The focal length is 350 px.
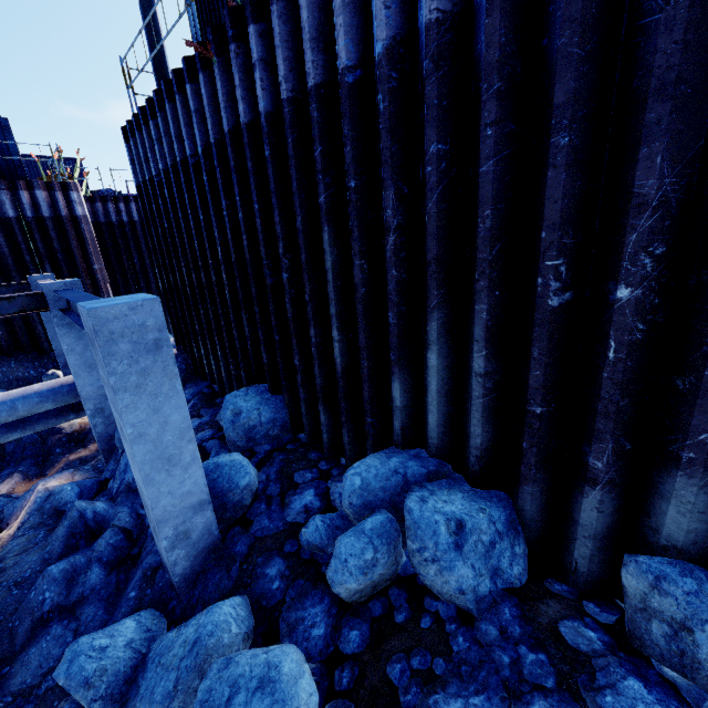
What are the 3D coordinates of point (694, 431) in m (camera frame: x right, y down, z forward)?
(2.17, 0.50, 2.26)

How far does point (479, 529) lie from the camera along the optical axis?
3.20 meters

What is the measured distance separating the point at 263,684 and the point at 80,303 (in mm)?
3637

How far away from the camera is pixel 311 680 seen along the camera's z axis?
8.59ft

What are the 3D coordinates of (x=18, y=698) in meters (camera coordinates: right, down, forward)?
(-3.77, 3.87, 3.97)

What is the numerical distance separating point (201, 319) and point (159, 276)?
7.51ft

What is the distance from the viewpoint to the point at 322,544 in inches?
158

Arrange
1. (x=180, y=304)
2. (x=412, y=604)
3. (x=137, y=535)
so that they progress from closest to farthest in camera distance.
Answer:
(x=412, y=604)
(x=137, y=535)
(x=180, y=304)

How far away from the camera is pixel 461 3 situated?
2.64 meters

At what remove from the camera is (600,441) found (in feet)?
8.78

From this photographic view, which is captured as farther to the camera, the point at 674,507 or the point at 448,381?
the point at 448,381

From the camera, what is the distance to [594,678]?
2385 millimetres

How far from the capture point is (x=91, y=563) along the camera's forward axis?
16.8ft

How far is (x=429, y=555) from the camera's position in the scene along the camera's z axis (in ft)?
10.2

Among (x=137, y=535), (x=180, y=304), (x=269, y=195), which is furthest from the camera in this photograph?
(x=180, y=304)

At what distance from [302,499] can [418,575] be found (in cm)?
206

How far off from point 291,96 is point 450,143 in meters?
2.23

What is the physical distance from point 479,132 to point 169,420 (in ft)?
13.0

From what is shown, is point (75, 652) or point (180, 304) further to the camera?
point (180, 304)

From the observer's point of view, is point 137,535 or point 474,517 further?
point 137,535

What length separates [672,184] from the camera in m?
2.06

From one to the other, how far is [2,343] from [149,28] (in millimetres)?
12491

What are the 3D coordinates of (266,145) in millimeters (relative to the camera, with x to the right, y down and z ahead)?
(-1134, -2690, 4566)
